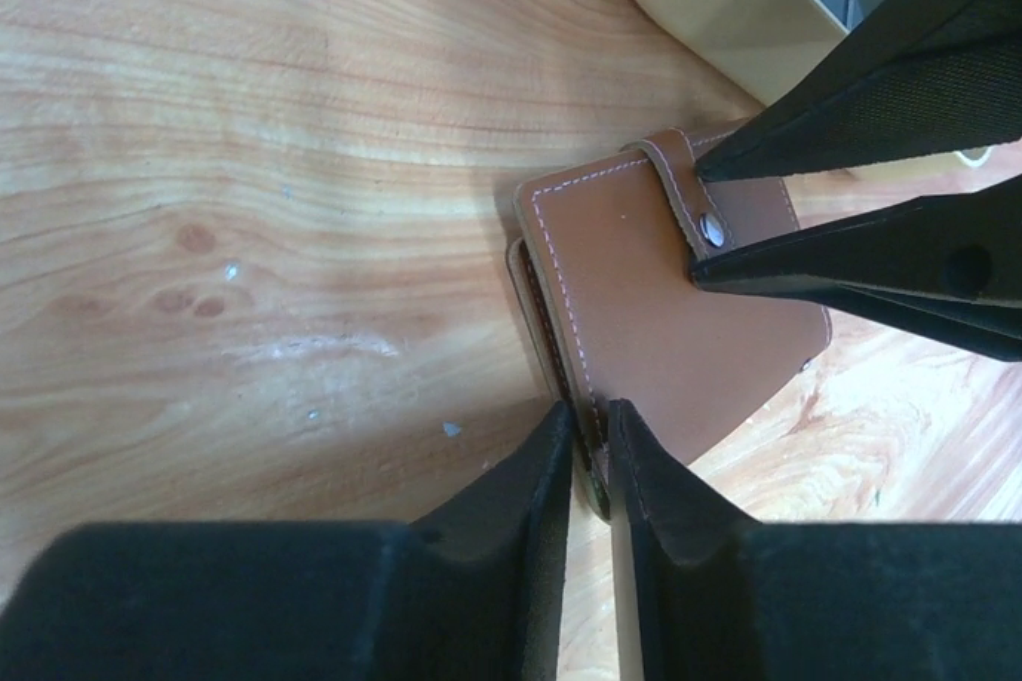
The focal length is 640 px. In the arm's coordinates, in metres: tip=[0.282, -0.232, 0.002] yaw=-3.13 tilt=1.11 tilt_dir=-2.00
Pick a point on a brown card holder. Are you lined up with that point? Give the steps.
Brown card holder: at (654, 341)
Where the gripper would land, going straight down: (566, 411)
Gap right in the picture ≈ 0.021 m
Gap up in the picture ≈ 0.017 m
Picture right, in the arm's axes = (cos(yaw), sin(yaw)) = (cos(-3.13), sin(-3.13)) = (-1.000, -0.012)
Picture up, in the arm's axes = (-sin(yaw), cos(yaw)) = (0.012, -1.000)
Move = gap right × picture right + gap up × picture up = 0.021 × (-1.000, -0.012) + 0.017 × (0.012, -1.000) = (-0.021, -0.017) m
New position = tip + move = (0.282, -0.232) + (-0.021, -0.017) = (0.261, -0.249) m
Distance to move = √((-0.021)² + (-0.017)²) = 0.027 m
Lined up (within 0.02 m)? 0.027 ≥ 0.02, so no
